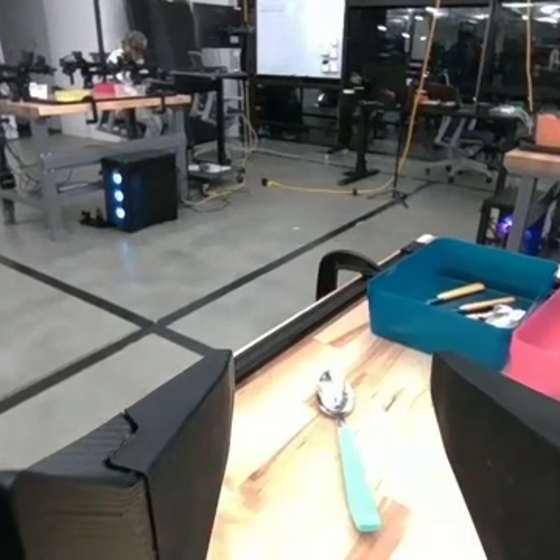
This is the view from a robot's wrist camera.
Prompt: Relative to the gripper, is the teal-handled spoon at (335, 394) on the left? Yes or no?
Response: No.

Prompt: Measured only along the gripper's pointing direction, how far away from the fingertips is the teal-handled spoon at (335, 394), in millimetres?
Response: The teal-handled spoon at (335, 394) is 344 millimetres ahead.

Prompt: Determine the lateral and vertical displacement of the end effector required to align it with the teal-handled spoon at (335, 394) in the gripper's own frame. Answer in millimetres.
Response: It's 37 millimetres right and 222 millimetres down in the gripper's frame.

